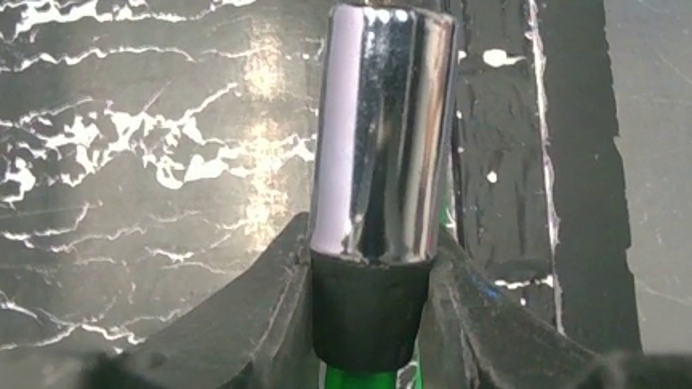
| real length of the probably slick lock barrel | 56 mm. |
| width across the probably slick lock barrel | 20 mm. |
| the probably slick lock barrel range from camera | 103 mm. |
